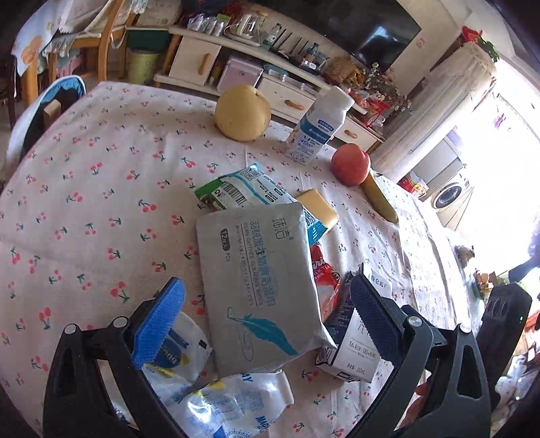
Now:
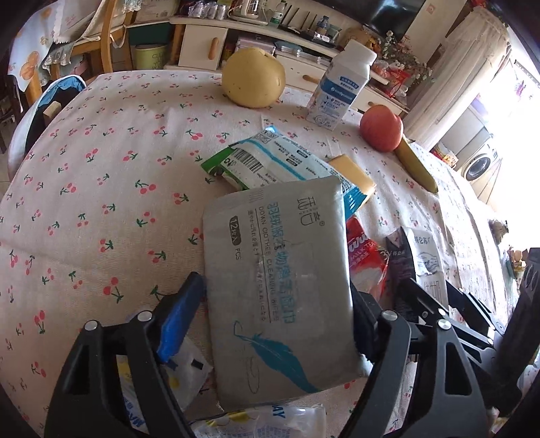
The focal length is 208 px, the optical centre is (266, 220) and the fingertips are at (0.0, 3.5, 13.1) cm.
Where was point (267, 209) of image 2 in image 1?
[250, 225]
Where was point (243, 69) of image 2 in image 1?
[236, 106]
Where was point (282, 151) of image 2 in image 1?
[263, 188]
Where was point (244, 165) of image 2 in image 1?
[231, 197]
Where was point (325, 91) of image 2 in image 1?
[304, 131]
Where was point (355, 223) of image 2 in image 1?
[317, 249]
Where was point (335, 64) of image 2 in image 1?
[316, 108]
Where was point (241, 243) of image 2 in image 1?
[230, 249]
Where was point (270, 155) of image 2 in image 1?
[252, 191]
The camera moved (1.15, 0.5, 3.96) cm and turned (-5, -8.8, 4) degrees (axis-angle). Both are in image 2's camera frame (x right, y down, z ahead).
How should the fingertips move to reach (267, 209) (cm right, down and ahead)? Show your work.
Same point in image 1: (250, 225)
Lens distortion: small
Without the rotation = (250, 225) rotated by (5, 8.8, -4) degrees = (282, 207)
Shift in x = 282 - 267 = 15 px
Pixels from centre = 282 - 266 = 16 px
Depth = (focal length * move right - pixels from centre * move ahead) / shift = (208 * 1.15 - 16 * 3.96) / 15 = (239.2 - 63.36) / 15 = 175.84 / 15 = 11.7 cm
Right of the camera = (x - centre x) * depth / focal length = (267 - 266) * 11.7 / 208 = 0.1 cm
Down from the camera = (y - centre y) * depth / focal length = (209 - 220) * 11.7 / 208 = -0.6 cm
Offset = (right, down, depth) - fingertips = (0.1, -0.6, 11.7) - (0.0, 3.5, 13.1) = (0.1, -4.1, -1.4) cm
If I closed now, would that point be between the fingertips? no
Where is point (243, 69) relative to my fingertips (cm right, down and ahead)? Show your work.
Same point in image 1: (236, 106)
Lens distortion: too large to triangulate
Estimated depth ≈ 18.6 cm
Right of the camera ≈ -2.6 cm
Down from the camera ≈ -16.9 cm
Offset = (right, down, depth) - fingertips = (-2.6, -16.9, 18.6) - (0.0, 3.5, 13.1) = (-2.6, -20.4, 5.5) cm
If I closed now, would that point be between the fingertips? no
